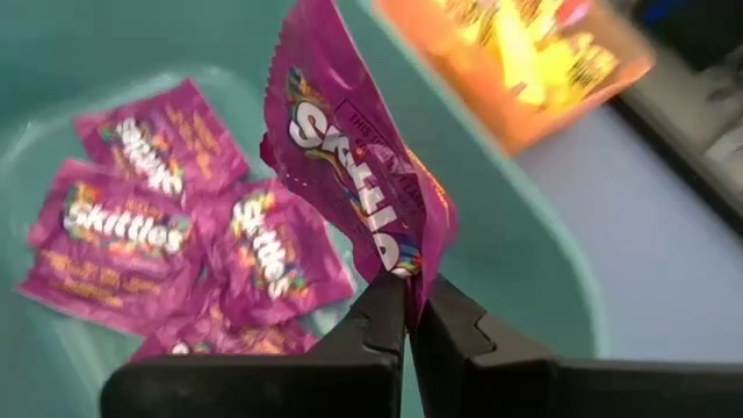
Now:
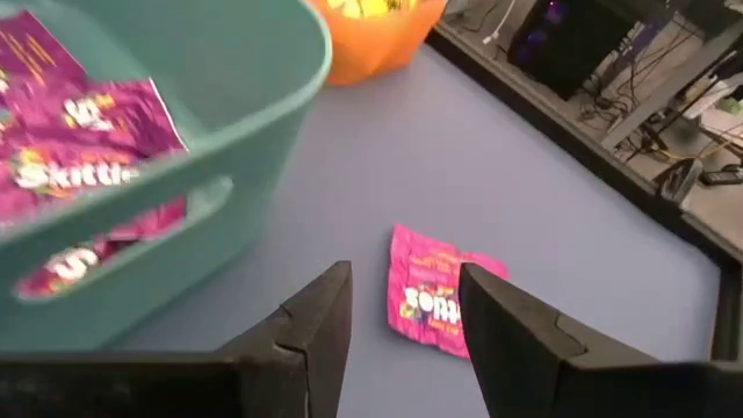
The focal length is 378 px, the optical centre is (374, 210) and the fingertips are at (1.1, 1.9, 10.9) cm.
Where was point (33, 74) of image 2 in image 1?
[202, 170]
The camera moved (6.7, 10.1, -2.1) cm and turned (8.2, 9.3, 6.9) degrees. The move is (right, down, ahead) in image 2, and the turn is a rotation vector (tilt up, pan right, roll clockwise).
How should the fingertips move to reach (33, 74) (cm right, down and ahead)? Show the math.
In image 1: (202, 170)
Lens distortion: small
Corrected for the turn = (202, 170) rotated by (-8.2, -9.3, -6.9) degrees = (121, 250)
Shift in y = 250 - 74 = 176 px
Pixels from centre = 250 - 210 = 40 px
Depth = (focal length · move down - pixels from centre · move ahead) / shift = (378 · 10.1 - 40 · (-2.1)) / 176 = (3817.8 - (-84)) / 176 = 3901.8 / 176 = 22.2 cm
Right of the camera ≈ -20.3 cm
Down from the camera ≈ -8.1 cm
Offset = (right, down, depth) - fingertips = (-20.3, -8.1, 22.2) - (1.1, 1.9, 10.9) = (-21.4, -10.0, 11.3) cm
Between the fingers? no
